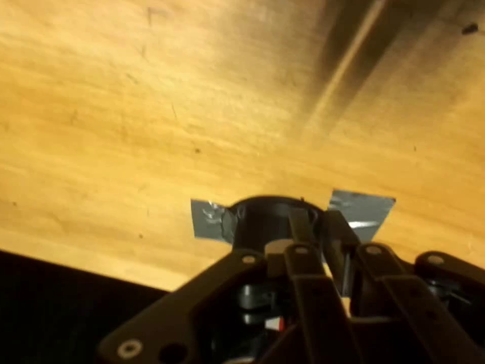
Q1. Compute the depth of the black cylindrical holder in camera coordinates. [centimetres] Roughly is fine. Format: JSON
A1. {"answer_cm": 30}

